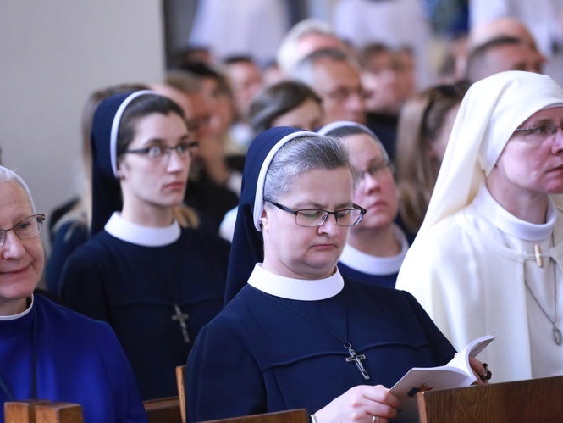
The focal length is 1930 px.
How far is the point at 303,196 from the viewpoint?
6231 mm

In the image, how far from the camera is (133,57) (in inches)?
521

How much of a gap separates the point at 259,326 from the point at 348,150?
821mm

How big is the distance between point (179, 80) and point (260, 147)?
6.90m

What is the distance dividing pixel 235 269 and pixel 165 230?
2.40 metres

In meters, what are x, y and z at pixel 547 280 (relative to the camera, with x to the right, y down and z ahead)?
(1.09, 0.28, 7.93)

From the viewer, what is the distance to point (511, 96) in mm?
7868

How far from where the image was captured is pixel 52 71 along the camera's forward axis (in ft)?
40.4

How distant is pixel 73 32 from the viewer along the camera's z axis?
12.6 metres

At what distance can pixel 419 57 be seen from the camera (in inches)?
713

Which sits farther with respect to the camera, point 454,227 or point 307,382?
point 454,227

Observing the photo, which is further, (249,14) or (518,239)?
(249,14)

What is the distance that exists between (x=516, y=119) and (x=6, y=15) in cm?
505

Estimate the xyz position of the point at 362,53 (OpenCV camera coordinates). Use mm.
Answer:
(736, -1427, 17519)

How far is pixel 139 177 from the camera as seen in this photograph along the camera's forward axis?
29.8 feet

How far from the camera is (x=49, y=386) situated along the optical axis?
6040 millimetres

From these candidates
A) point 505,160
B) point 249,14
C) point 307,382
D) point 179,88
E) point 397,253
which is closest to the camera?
point 307,382

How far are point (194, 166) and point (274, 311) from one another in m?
7.30

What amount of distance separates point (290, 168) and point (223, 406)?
87 cm

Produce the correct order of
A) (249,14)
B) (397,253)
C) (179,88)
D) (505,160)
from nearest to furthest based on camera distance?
(505,160), (397,253), (179,88), (249,14)

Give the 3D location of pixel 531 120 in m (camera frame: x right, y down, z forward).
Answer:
(1.00, -0.36, 7.77)

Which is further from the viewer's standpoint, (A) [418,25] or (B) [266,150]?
(A) [418,25]

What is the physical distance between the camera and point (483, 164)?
8.03 meters
